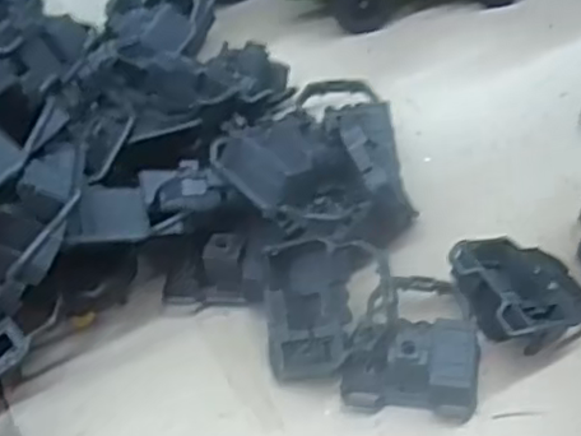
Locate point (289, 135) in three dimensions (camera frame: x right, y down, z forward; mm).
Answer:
(0, -41, 414)

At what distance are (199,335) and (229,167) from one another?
0.10 metres

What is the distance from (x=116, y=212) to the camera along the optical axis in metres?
0.39

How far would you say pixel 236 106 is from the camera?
0.51m

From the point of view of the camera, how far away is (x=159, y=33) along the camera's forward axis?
521 millimetres

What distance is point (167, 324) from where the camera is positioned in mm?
449

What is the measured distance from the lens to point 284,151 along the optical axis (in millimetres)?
406

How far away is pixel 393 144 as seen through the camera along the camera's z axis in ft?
1.72

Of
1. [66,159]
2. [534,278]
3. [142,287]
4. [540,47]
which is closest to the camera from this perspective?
[66,159]

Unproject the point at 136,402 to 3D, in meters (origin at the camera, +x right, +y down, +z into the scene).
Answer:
(-0.077, 0.094, 0.414)

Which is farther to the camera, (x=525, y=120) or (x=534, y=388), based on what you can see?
(x=525, y=120)

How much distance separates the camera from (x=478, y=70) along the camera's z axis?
1.925 ft

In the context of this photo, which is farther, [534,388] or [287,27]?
[287,27]

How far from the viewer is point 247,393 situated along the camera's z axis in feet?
1.36

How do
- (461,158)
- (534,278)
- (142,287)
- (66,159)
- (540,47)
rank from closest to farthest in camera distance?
(66,159), (534,278), (142,287), (461,158), (540,47)

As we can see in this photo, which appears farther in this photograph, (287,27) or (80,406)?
(287,27)

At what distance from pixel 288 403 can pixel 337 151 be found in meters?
0.14

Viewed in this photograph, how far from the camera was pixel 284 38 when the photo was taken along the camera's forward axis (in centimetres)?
61.3

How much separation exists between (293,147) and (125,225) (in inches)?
3.55

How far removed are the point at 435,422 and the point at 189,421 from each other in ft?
0.41

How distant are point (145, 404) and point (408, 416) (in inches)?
5.24

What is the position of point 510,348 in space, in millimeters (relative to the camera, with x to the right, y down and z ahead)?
(118, 70, 417)

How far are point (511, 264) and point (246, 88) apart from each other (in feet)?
0.65
